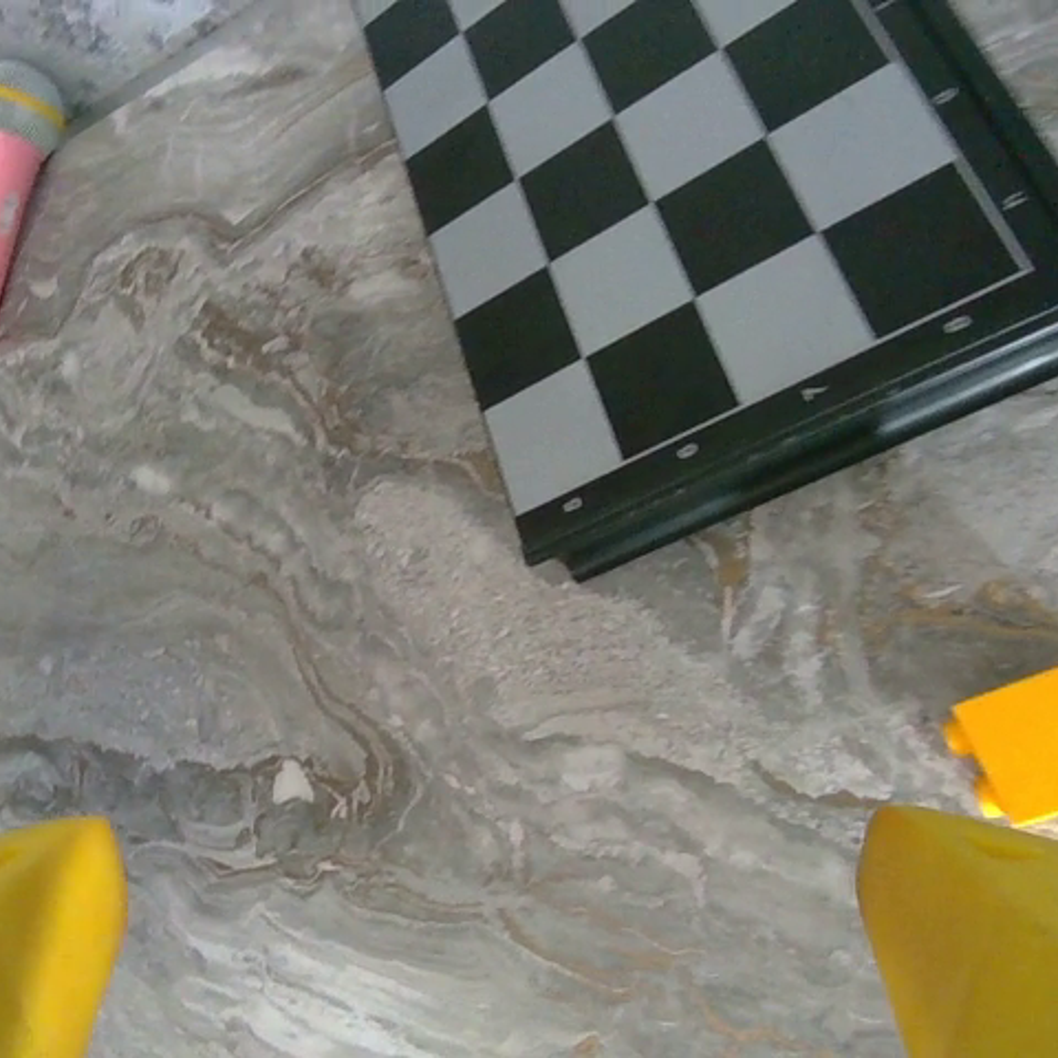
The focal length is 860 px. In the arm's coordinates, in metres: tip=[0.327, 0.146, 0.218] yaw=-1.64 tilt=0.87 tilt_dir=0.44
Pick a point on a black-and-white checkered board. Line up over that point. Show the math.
Black-and-white checkered board: at (693, 203)
Spot straight below the gripper: (821, 807)
Gap right in the image ≈ -0.009 m
Gap up in the image ≈ 0.186 m
Image right, in the arm's axes = (cos(yaw), sin(yaw)) = (cos(-1.64), sin(-1.64)) = (-0.069, -0.998)
Image up, in the arm's axes = (-sin(yaw), cos(yaw)) = (0.998, -0.069)
Move = gap right · image right + gap up · image up = -0.009 · (-0.069, -0.998) + 0.186 · (0.998, -0.069) = (0.186, -0.004) m
Goal = tip + move = (0.327, 0.146) + (0.186, -0.004) = (0.513, 0.142) m
Length of the move = √(0.186² + (-0.004)²) = 0.186 m
Lined up before the move (within 0.02 m)? 0.186 ≥ 0.02, so no
